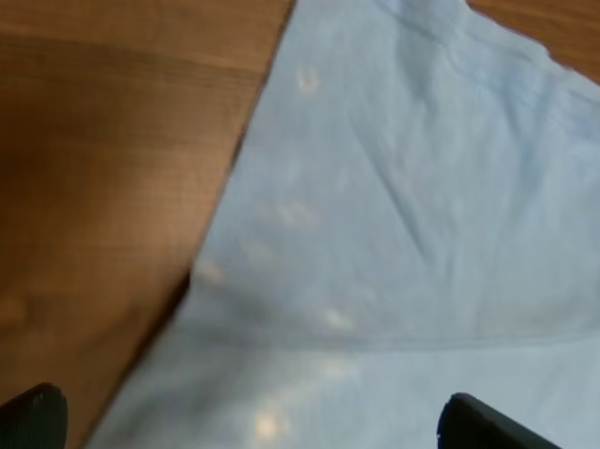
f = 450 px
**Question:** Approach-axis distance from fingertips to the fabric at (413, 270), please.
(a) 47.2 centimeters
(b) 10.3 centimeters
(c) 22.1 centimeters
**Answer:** b

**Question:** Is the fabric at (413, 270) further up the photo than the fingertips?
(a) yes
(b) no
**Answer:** a

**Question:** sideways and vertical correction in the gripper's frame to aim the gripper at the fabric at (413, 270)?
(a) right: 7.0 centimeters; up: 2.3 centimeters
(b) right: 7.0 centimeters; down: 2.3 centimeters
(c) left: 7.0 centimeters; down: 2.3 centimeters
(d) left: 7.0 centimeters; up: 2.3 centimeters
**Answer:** b

